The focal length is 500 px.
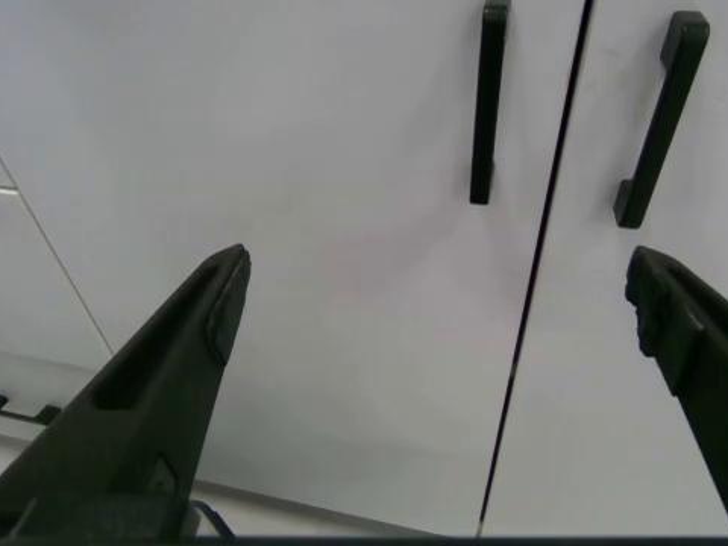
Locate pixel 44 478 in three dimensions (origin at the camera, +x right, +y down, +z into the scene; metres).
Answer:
(-0.040, 0.026, 0.066)

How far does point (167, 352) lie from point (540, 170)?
20.9 cm

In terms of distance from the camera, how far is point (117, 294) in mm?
442

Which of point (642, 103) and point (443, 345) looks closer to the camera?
point (642, 103)

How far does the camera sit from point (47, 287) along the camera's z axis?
0.473m

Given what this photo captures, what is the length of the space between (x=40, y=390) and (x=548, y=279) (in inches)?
25.20

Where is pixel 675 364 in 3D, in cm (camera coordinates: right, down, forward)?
(6.3, 1.9, 9.5)

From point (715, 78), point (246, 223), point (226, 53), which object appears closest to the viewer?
point (715, 78)

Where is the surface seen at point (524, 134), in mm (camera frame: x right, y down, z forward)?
(78, -67, 235)

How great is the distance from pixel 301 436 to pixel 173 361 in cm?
44.8

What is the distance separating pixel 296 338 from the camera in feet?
1.319

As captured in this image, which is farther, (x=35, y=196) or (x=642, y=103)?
(x=35, y=196)

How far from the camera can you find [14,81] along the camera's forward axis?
0.322m

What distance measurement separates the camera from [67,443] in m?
0.071

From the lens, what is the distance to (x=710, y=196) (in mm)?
227

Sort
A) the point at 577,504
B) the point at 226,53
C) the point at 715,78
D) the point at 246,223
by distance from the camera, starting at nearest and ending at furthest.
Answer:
the point at 715,78 → the point at 226,53 → the point at 246,223 → the point at 577,504

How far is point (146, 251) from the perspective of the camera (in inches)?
15.33

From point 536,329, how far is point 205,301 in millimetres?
261

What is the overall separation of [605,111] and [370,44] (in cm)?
11.3

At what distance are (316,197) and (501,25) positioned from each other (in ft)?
0.493

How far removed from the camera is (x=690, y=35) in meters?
0.167

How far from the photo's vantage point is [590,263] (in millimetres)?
271

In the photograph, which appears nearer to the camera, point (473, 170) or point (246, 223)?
point (473, 170)
